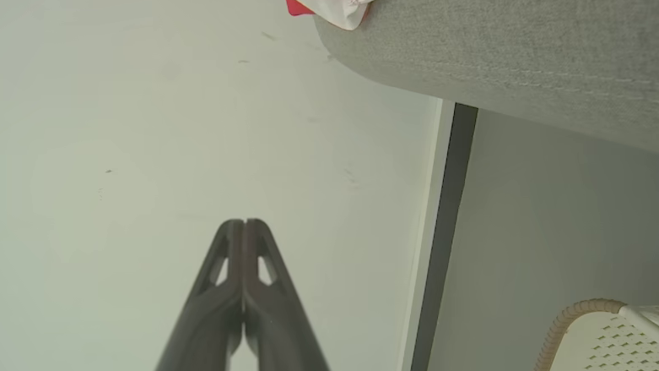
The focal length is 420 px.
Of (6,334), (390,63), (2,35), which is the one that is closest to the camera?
(390,63)

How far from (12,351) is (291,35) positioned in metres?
0.723

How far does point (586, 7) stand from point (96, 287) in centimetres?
72.2

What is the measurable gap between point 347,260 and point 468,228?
21.8 centimetres

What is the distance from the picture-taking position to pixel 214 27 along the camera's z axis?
0.562m

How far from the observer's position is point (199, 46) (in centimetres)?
56.4

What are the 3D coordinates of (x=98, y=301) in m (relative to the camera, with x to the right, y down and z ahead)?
(-0.403, 0.201, 0.643)

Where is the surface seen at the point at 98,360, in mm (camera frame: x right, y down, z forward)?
(-433, 329, 682)

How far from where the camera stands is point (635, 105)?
167 millimetres

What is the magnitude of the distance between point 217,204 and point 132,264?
18.2 centimetres

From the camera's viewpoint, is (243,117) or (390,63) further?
(243,117)

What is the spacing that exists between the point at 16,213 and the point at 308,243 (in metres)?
0.478

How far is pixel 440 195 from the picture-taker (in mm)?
750

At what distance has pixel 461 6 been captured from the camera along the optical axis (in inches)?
8.42

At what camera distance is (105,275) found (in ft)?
2.073

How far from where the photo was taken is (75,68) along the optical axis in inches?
20.57

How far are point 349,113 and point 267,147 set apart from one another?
0.137 m

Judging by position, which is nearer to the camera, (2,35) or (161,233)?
(2,35)

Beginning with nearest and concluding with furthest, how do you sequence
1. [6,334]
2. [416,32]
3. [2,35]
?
1. [416,32]
2. [2,35]
3. [6,334]

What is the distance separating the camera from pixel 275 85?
2.011ft

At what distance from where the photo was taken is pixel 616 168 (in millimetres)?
519

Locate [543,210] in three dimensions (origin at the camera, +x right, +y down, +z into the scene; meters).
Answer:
(0.294, 0.037, 0.617)

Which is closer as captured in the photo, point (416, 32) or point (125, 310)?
point (416, 32)
